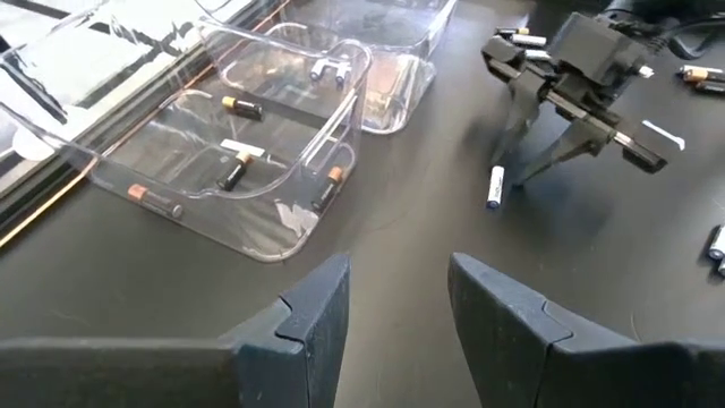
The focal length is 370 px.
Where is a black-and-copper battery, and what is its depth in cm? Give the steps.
Position in the image: (329, 188)
Edge pixels: (316, 210), (340, 169)
Apparent size = √((340 − 316)² + (210 − 169)²) = 48 px
Physical size ≈ 4.4 cm
Distance = focal length × physical size ÷ apparent size = 370 × 4.4 ÷ 48 = 33.9 cm
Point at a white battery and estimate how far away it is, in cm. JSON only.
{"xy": [496, 171], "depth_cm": 34.2}
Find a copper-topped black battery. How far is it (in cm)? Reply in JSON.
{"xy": [240, 163], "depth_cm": 34.6}
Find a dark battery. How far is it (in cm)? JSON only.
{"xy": [247, 109], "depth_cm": 38.3}
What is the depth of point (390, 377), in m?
0.246
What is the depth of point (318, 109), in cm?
38.9
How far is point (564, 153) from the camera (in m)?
0.308
